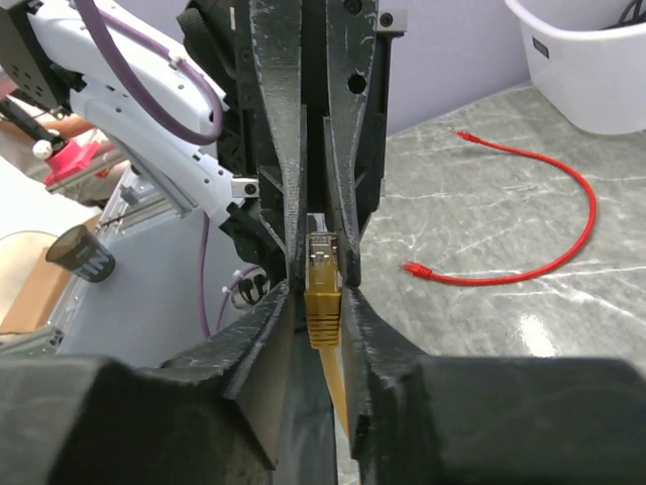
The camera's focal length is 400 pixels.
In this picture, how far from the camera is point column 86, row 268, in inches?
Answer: Its depth is about 29.0 in.
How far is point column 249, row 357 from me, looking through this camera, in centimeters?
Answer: 8.1 cm.
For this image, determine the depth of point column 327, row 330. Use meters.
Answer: I'd estimate 0.143 m.
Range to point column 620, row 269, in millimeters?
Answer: Close to 378 mm.
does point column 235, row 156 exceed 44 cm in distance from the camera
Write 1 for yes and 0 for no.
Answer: 0
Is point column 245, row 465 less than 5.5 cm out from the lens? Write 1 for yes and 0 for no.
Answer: 0
